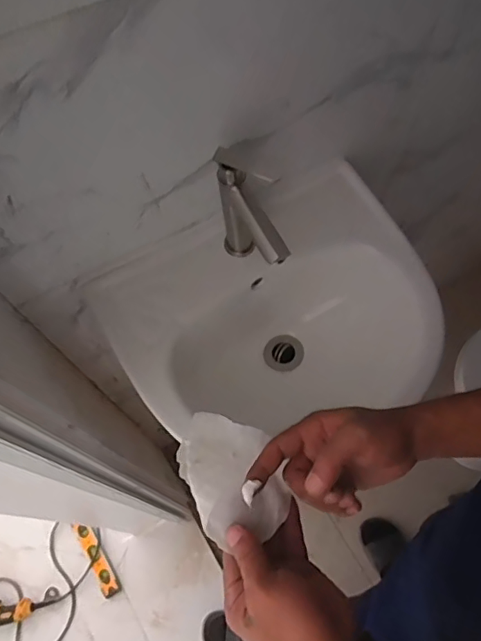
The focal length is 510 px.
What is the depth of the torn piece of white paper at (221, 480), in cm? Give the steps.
Endpoints: (210, 413), (260, 542)
True span ~ 11.7 cm
Apparent span = sqrt((260 - 210)**2 + (542 - 413)**2) = 138 px
Distance from the camera = focal length * true span / apparent span = 510 * 11.7 / 138 = 43.2 cm
